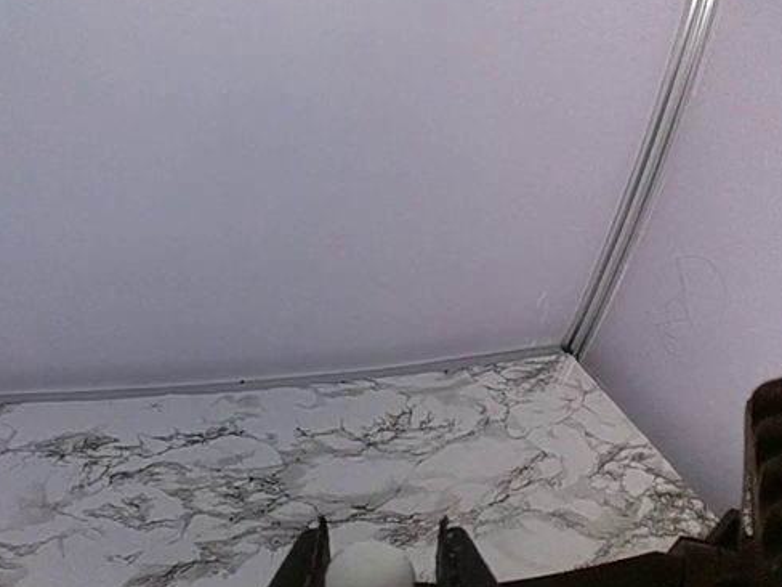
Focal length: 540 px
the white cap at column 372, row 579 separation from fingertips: 1.2 cm
